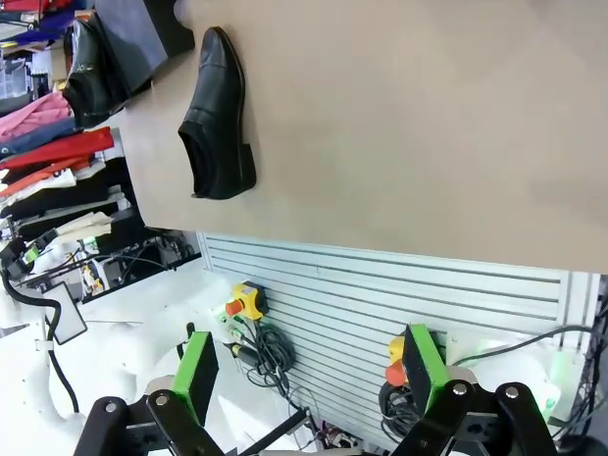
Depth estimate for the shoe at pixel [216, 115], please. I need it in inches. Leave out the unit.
19.6
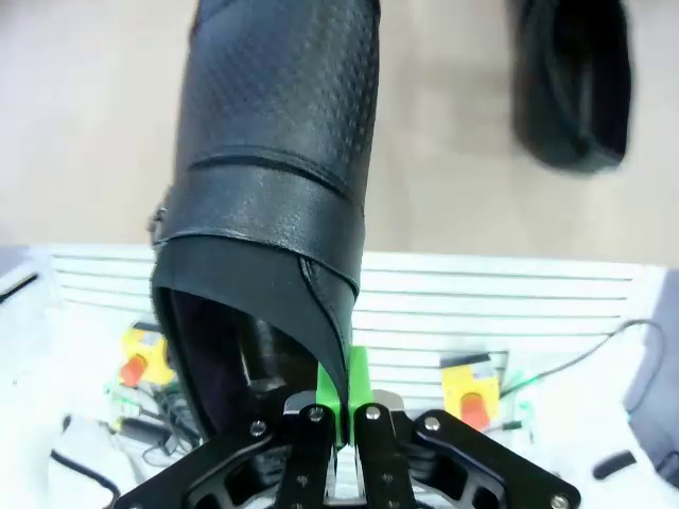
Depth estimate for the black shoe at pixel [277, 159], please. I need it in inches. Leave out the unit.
3.8
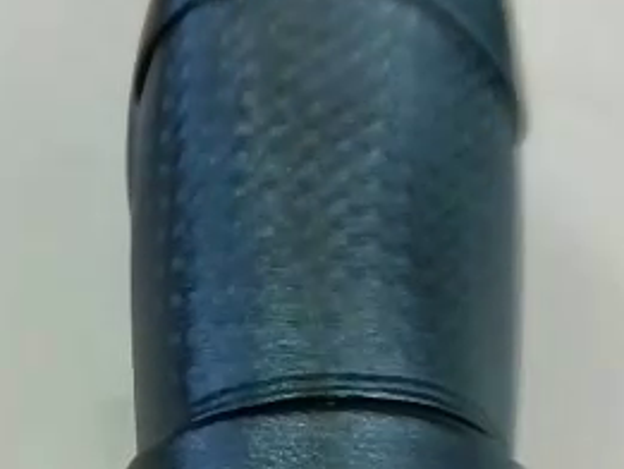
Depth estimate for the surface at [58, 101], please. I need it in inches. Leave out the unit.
10.2
